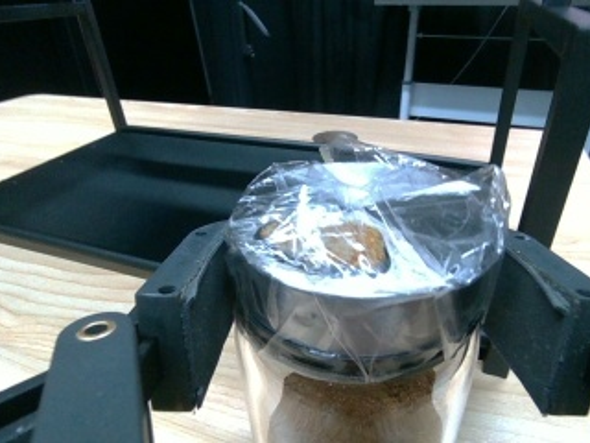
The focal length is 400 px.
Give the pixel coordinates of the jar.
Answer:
[364, 277]

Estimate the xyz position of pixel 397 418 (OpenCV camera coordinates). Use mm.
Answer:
(20, 38, 76)

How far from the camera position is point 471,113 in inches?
57.95

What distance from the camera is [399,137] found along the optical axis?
439 millimetres

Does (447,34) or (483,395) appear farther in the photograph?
(447,34)

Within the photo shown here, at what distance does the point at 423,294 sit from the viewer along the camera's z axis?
0.217 feet

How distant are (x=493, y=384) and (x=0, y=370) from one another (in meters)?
0.237

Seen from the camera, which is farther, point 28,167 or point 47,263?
point 28,167

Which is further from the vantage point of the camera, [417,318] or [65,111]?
[65,111]

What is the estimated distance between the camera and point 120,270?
268 mm

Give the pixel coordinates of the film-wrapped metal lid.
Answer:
(364, 229)

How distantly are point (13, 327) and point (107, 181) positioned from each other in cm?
16.9

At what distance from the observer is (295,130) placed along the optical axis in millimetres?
471

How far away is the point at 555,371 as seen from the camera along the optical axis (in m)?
0.067

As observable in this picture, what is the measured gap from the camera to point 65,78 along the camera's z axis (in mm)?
1487

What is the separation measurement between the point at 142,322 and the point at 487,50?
69.85 inches

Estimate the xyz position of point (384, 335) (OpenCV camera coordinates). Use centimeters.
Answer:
(1.5, 2.0, 6.8)

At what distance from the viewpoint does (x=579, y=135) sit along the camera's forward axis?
0.367ft

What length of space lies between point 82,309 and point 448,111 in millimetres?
1531
